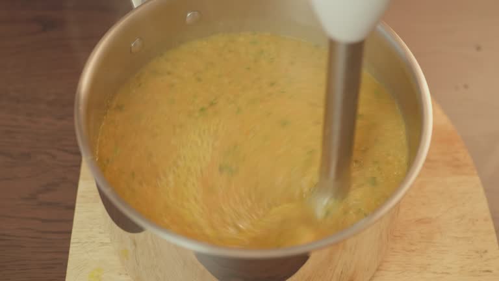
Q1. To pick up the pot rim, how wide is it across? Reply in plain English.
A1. About 23 centimeters across.

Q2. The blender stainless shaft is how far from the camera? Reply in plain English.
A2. That's 59 centimeters.

